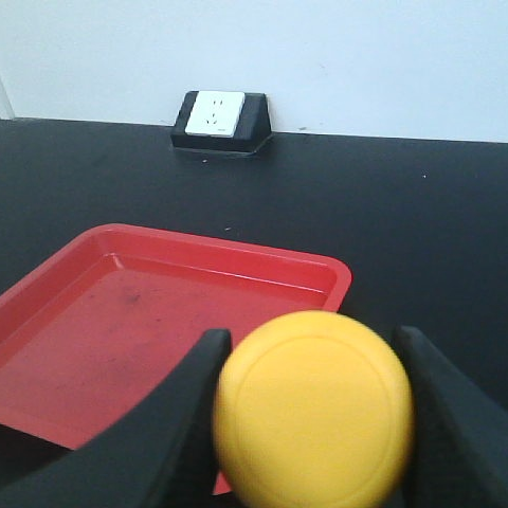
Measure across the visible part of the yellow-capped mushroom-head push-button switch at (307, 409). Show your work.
Actual size ≈ 3.4 cm
Opposite edges: (215, 409), (412, 409)
Apparent size = 412 − 215 = 197 px
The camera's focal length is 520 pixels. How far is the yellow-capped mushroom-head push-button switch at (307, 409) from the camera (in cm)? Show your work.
Depth = focal length × actual size ÷ apparent size = 520 × 3.4 ÷ 197 = 9.0 cm
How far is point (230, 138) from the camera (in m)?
0.846
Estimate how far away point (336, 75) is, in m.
0.829
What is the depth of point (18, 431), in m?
0.426
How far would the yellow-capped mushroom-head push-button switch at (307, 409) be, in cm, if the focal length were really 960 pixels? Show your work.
Depth = focal length × actual size ÷ apparent size = 960 × 3.4 ÷ 197 = 16.6 cm
